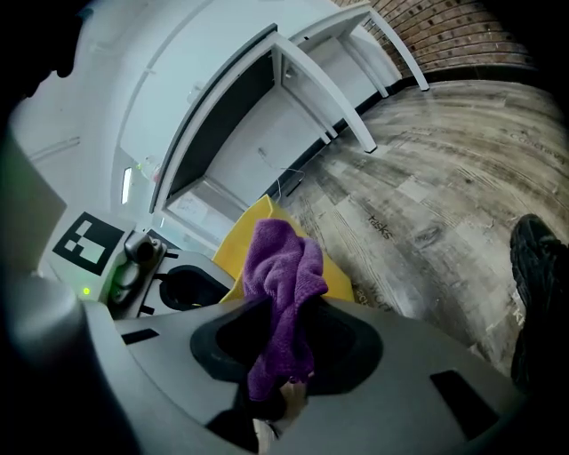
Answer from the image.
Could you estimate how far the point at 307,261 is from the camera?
about 10.4 cm

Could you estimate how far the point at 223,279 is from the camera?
about 13.3 cm

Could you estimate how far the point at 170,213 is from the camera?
about 70.8 cm

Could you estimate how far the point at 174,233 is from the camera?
about 216.3 cm

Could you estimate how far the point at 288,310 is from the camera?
about 8.6 cm

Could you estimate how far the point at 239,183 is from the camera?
about 135.1 cm

